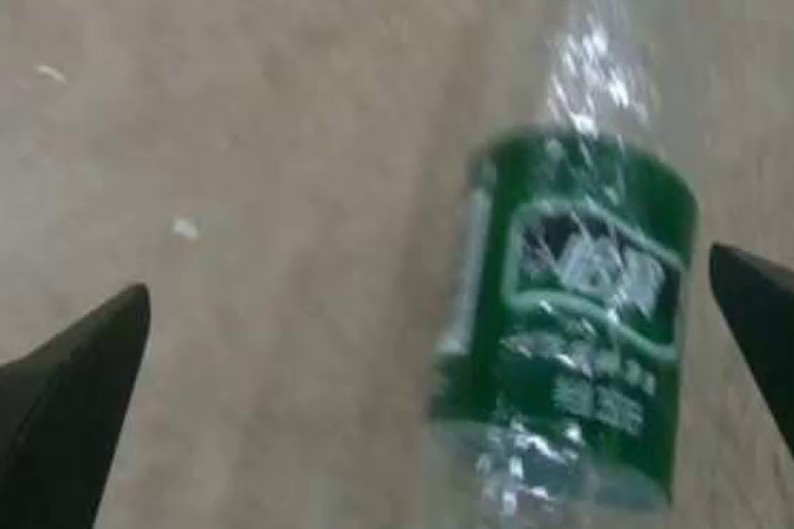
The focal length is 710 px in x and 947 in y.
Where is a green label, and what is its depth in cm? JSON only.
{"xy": [560, 345], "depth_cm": 15.2}
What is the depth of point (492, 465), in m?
0.154
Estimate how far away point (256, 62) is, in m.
0.227
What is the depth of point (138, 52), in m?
0.227
